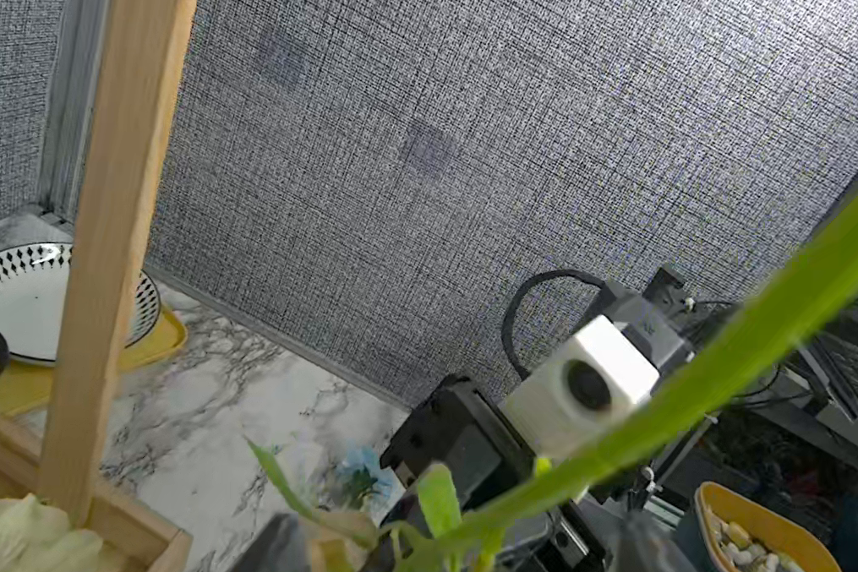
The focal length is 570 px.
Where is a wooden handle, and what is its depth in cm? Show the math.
Location: (149, 12)
Endpoints: (90, 144), (163, 155)
Span in pixels = √((163 − 90)² + (155 − 144)²) = 74 px
Real span ≈ 4.8 cm
Distance from the camera = focal length × real span / span in pixels = 570 × 4.8 / 74 = 37.0 cm
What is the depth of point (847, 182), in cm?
70.7
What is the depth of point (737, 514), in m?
0.867
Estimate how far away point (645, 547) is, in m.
0.084
